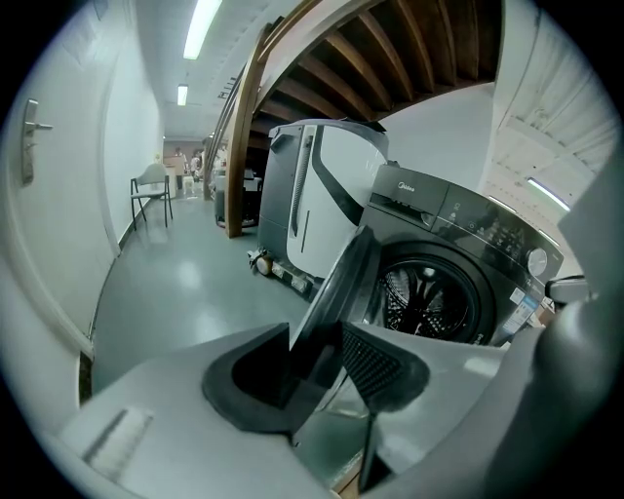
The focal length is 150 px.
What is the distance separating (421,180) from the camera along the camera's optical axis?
0.301 metres

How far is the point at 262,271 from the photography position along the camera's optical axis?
1.078 m

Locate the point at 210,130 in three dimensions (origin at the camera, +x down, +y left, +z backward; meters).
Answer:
(-2.674, 2.265, -2.293)

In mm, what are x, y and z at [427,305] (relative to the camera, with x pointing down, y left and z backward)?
(306, -644, -679)

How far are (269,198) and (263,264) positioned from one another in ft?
1.574

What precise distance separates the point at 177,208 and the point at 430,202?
329.0 centimetres

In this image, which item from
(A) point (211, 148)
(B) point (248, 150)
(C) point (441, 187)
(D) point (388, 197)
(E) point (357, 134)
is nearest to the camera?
(C) point (441, 187)

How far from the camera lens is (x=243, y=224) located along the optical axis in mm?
1681

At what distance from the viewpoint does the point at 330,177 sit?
626 millimetres

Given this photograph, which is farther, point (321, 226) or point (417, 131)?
point (417, 131)

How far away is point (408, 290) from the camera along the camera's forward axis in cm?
75.9

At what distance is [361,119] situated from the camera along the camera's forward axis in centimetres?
133.7

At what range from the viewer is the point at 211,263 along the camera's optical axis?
42.85 inches

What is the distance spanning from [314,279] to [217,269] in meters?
0.791

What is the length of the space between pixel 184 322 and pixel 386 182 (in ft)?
3.756

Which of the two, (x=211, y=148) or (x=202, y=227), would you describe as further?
(x=211, y=148)

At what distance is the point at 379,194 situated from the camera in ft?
1.290
